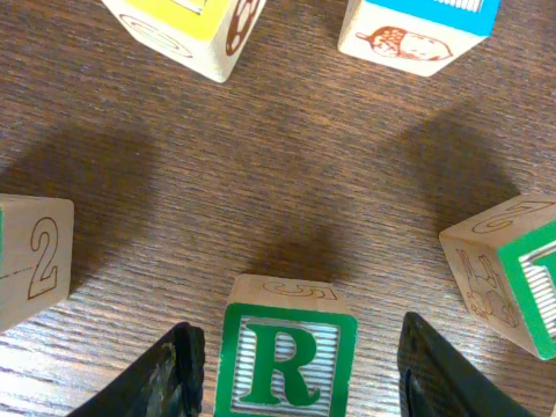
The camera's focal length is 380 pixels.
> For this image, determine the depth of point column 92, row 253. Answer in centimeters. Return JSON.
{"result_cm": 11.3}
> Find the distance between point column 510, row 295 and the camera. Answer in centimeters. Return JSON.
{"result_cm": 8.6}
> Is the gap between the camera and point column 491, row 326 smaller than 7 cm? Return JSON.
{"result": false}
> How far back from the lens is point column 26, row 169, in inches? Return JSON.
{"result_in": 4.4}
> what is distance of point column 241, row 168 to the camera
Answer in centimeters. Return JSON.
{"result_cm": 11.3}
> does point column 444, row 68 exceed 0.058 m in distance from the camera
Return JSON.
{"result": true}
